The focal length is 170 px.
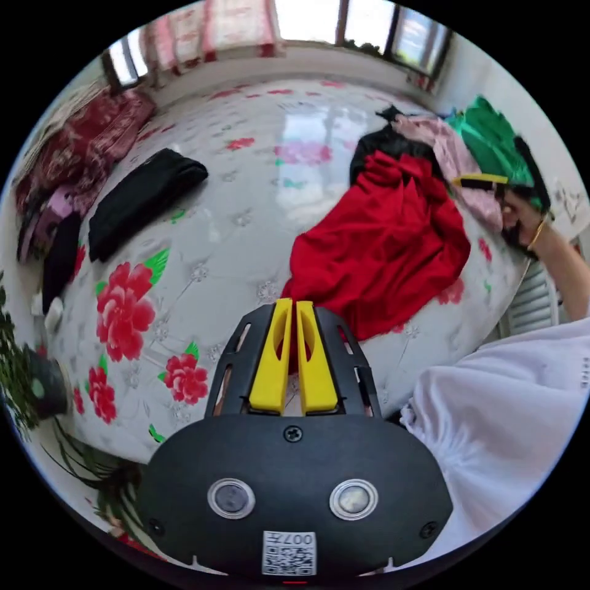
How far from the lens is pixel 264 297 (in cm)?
24.6

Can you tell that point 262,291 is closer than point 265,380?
No

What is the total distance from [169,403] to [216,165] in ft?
1.640

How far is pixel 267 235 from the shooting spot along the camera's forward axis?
27.0cm

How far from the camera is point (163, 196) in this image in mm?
249

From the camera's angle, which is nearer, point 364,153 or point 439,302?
point 439,302

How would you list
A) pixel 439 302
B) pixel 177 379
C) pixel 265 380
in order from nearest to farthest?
pixel 265 380 → pixel 177 379 → pixel 439 302

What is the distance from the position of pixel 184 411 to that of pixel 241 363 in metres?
0.231

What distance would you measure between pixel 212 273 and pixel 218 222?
0.098m

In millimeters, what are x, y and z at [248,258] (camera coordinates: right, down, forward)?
(-77, -63, 259)

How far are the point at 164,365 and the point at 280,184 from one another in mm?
386

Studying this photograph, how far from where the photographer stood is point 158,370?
0.678 feet

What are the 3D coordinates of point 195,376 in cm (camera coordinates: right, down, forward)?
(-15.0, 11.3, 21.1)

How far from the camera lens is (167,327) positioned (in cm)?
22.5

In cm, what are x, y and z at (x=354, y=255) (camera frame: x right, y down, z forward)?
(8.6, -6.5, 25.0)

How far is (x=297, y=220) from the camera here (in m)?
0.280

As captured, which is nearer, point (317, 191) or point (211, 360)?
point (211, 360)

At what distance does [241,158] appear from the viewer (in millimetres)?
322

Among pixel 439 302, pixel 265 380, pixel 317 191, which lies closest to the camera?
pixel 265 380

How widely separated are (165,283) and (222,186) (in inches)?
8.82

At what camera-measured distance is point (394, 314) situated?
0.239m

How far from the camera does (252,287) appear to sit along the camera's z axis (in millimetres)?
248

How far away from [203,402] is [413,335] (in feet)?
1.101
